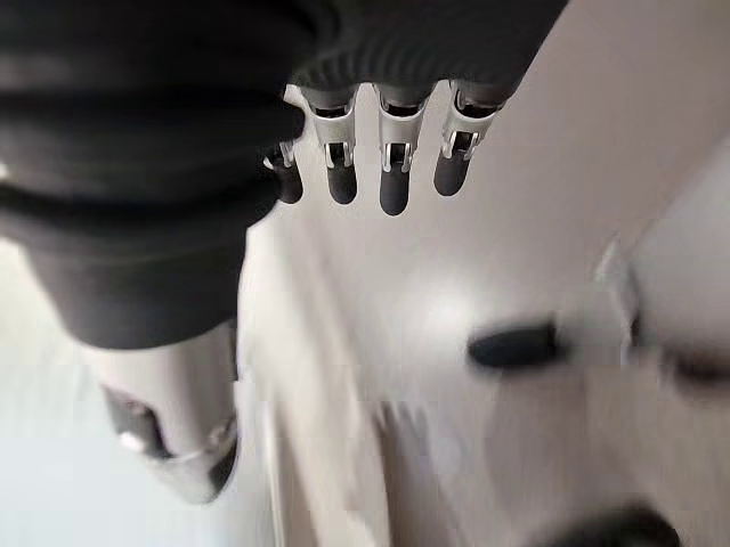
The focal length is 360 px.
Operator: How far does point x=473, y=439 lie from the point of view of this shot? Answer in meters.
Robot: Roughly 0.493 meters.
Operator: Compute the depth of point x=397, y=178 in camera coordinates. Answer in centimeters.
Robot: 17.2 centimeters.
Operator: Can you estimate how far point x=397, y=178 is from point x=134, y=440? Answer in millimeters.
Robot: Estimated: 145 millimeters.
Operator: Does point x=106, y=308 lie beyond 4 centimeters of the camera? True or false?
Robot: true
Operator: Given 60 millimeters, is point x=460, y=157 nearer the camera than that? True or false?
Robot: false
